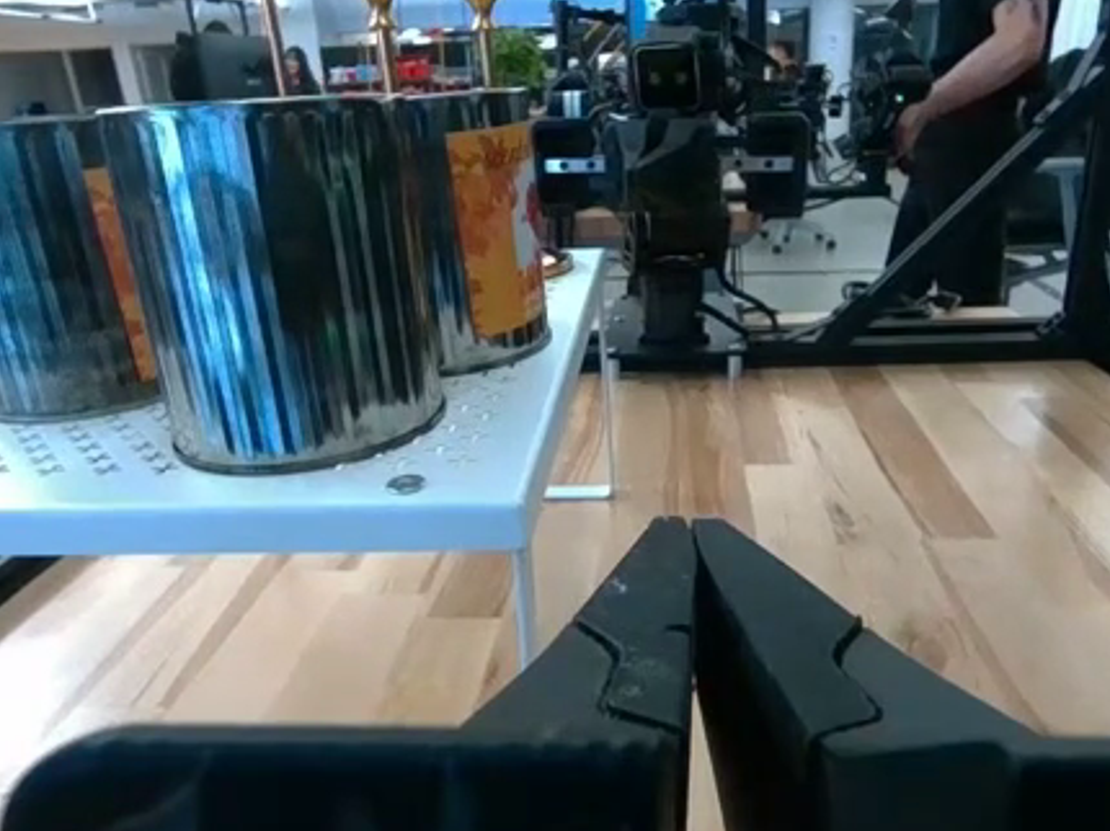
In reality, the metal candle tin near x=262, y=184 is 0.069 m wide.
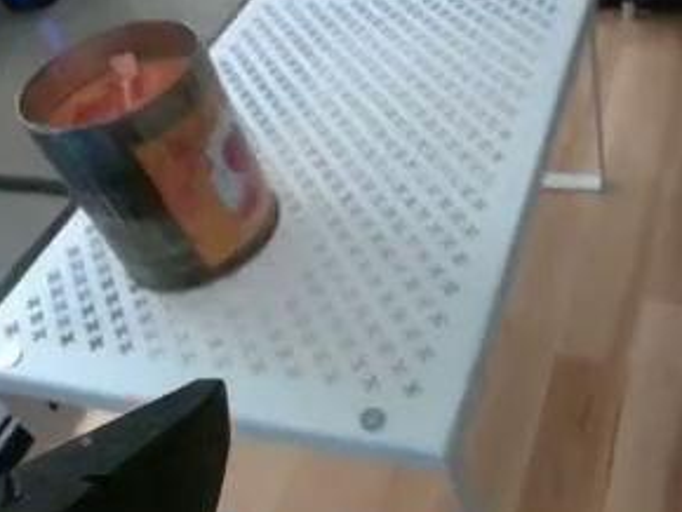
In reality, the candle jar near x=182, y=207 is 0.072 m wide.
